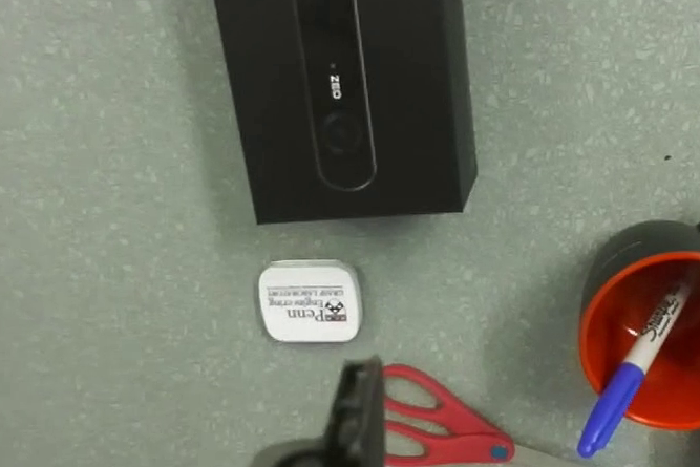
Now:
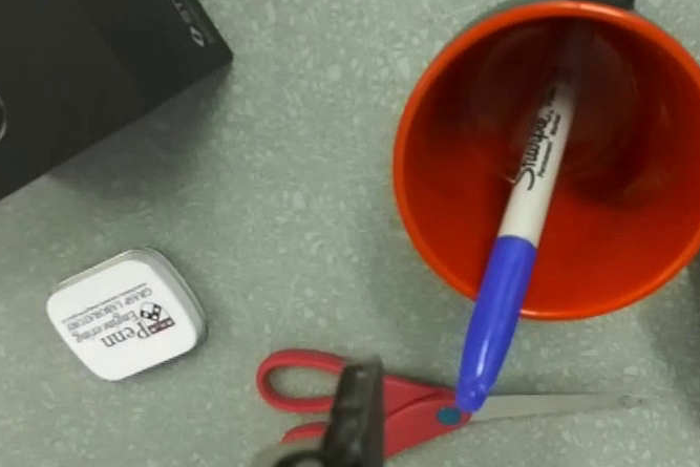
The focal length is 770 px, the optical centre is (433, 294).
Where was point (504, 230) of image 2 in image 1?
[628, 358]
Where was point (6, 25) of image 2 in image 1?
[406, 135]
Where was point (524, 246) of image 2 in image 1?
[639, 372]
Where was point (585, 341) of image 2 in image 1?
hidden
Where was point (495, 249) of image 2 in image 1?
[620, 368]
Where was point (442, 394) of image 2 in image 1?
[498, 435]
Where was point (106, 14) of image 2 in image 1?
[459, 148]
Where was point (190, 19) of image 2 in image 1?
[471, 148]
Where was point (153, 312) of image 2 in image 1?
[336, 307]
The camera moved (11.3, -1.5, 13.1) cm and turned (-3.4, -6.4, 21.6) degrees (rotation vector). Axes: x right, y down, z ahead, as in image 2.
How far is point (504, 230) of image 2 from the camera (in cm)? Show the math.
Match in image 1: (628, 358)
Lens distortion: small
Without the rotation = (628, 358) rotated by (3.4, 6.4, -21.6) degrees = (722, 219)
Parallax in x = 722 - 504 = 218 px
Pixels from centre = 722 - 433 = 289 px
Depth = (focal length * move right - pixels from centre * move ahead) / parallax = (770 * 11.3 - 289 * 13.1) / 218 = (8701 - 3785.9) / 218 = 4915.1 / 218 = 22.5 cm
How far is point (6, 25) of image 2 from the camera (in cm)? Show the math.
Match in image 1: (406, 135)
Lens distortion: small
Without the rotation = (406, 135) rotated by (3.4, 6.4, -21.6) degrees = (424, 93)
Parallax in x = 424 - 6 = 418 px
Pixels from centre = 424 - 433 = -9 px
Depth = (focal length * move right - pixels from centre * move ahead) / parallax = (770 * 11.3 - (-9) * 13.1) / 418 = (8701 - (-117.9)) / 418 = 8818.9 / 418 = 21.1 cm
